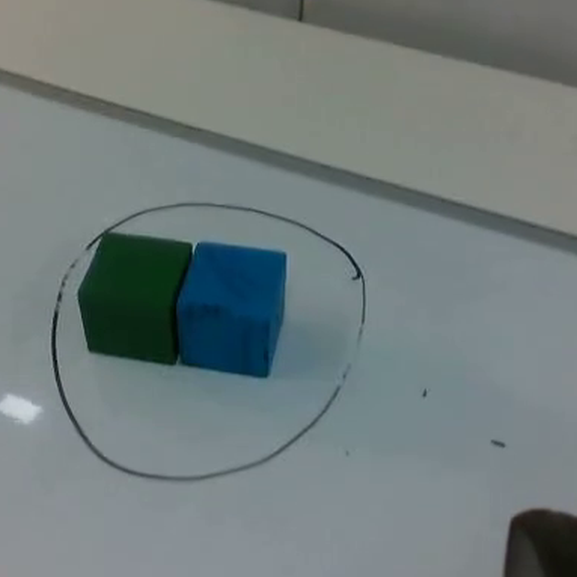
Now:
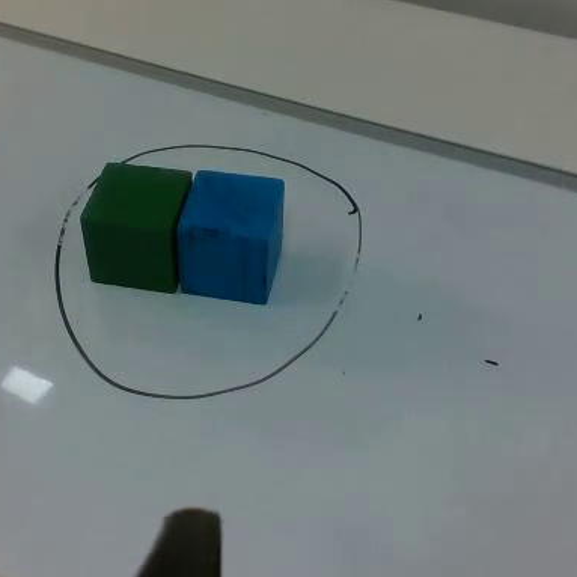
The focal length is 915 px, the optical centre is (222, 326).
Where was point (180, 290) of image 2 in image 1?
[179, 361]
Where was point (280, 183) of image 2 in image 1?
[283, 256]
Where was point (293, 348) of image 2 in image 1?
[294, 427]
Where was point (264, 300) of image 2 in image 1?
[265, 373]
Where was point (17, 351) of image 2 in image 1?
[12, 428]
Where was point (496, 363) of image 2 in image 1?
[502, 444]
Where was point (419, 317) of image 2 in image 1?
[424, 393]
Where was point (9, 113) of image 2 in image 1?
[7, 167]
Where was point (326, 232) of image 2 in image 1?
[328, 299]
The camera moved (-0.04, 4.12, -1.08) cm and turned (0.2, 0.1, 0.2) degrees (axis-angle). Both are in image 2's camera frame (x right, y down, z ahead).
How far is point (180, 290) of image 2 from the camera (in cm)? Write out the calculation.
Same point in image 1: (179, 361)
Lens distortion: small
With the camera's turn undone = (179, 361) rotated by (-0.2, -0.1, -0.2) degrees = (178, 364)
Shift in y = 364 - 290 = 74 px
Pixels from centre = 364 - 326 = 38 px
Depth = (focal length * move down - pixels from centre * move ahead) / shift = (915 * 4.12 - 38 * (-1.08)) / 74 = (3769.8 - (-41.04)) / 74 = 3810.84 / 74 = 51.5 cm
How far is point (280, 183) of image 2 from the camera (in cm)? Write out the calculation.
Same point in image 1: (283, 256)
Lens distortion: small
With the camera's turn undone = (283, 256) rotated by (-0.2, -0.1, -0.2) degrees = (281, 259)
Shift in y = 259 - 183 = 76 px
Pixels from centre = 259 - 326 = -67 px
Depth = (focal length * move down - pixels from centre * move ahead) / shift = (915 * 4.12 - (-67) * (-1.08)) / 76 = (3769.8 - 72.36) / 76 = 3697.44 / 76 = 48.7 cm
